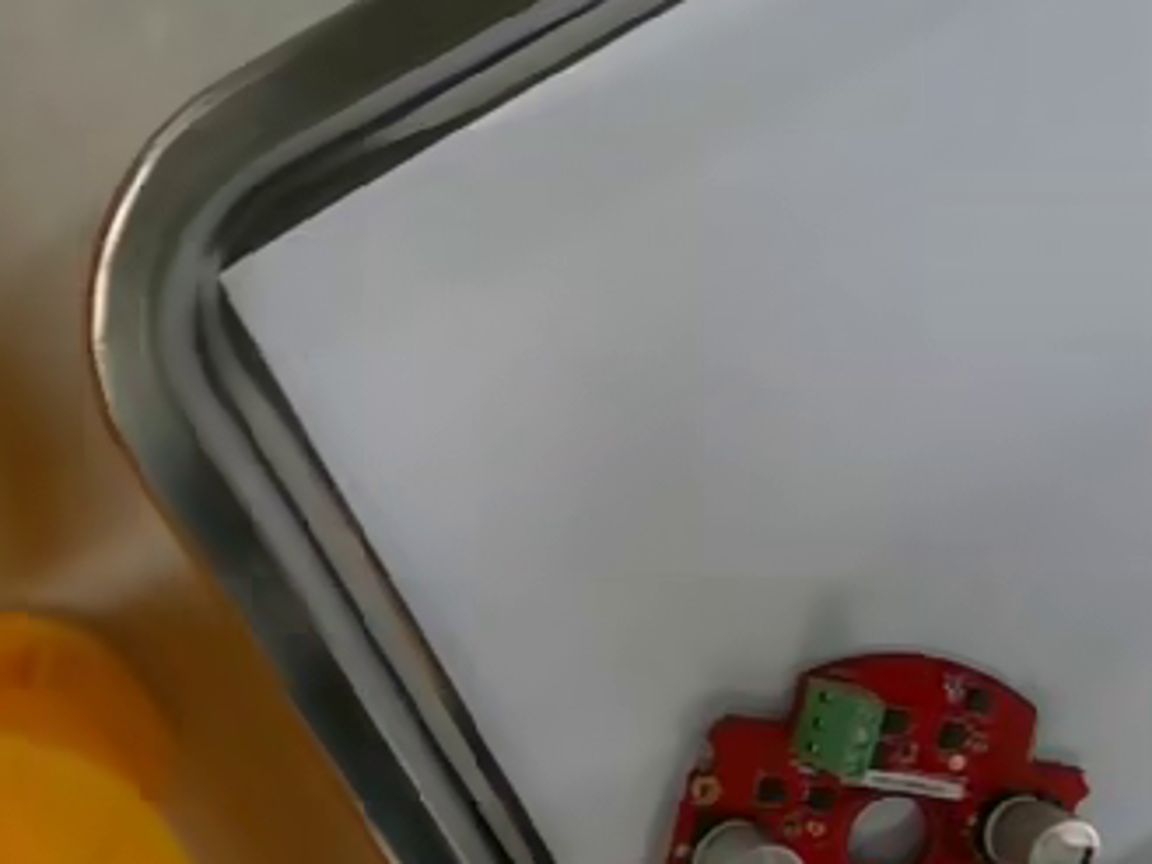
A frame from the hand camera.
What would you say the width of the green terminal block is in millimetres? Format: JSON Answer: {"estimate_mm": 15}
